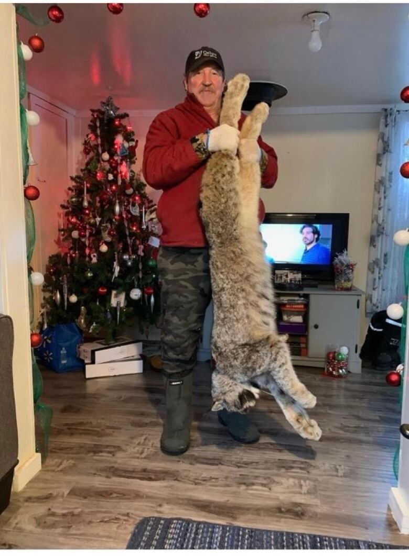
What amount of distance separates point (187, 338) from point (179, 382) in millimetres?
208

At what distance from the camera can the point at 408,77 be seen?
2893 mm

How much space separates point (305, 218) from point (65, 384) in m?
2.24

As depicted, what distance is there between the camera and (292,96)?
3.34 m

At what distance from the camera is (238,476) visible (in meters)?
1.75

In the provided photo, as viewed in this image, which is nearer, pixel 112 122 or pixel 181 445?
pixel 181 445

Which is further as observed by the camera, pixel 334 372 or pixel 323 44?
pixel 334 372

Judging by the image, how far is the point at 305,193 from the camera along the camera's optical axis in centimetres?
370

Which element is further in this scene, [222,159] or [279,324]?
[279,324]

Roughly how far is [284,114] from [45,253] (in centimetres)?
230

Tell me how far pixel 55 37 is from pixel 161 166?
1.23 m

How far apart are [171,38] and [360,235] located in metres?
2.20

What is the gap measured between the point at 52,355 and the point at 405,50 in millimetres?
2975

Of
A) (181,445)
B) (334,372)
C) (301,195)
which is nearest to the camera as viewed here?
(181,445)

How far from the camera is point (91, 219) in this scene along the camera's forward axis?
3275 millimetres

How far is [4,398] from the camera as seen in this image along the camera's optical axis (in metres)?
1.44

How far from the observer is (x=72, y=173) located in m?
3.88

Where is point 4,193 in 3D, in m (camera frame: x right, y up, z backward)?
(-0.70, 0.30, -1.51)

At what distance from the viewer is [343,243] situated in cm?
354

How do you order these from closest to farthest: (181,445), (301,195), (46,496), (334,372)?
(46,496) → (181,445) → (334,372) → (301,195)

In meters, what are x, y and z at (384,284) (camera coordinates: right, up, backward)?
(1.49, -0.05, -3.57)

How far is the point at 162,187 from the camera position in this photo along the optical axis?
1.80m

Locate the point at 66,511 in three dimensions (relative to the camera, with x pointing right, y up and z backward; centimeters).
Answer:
(-49, -82, -152)
